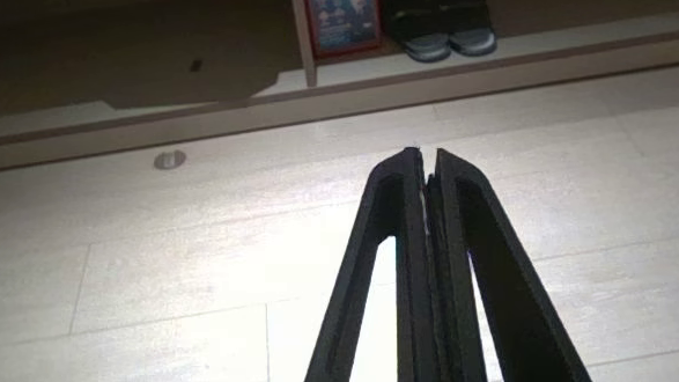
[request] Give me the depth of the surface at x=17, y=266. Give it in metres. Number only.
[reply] 1.224
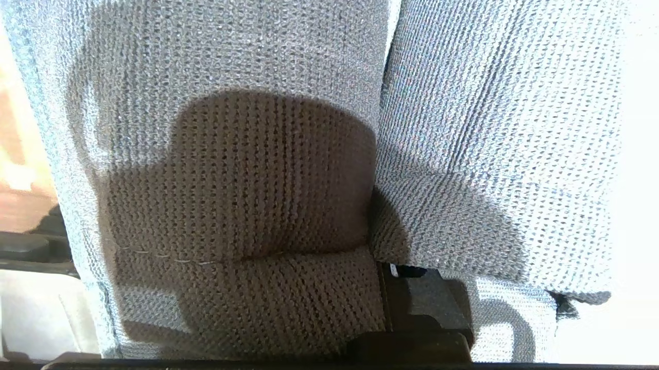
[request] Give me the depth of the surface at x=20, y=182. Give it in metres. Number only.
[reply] 0.505
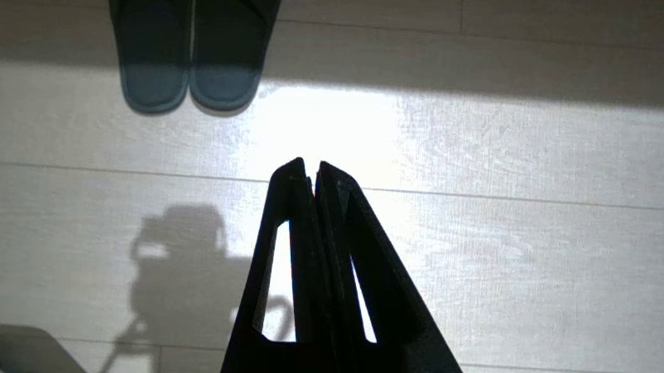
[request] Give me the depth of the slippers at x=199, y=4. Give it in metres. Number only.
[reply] 0.607
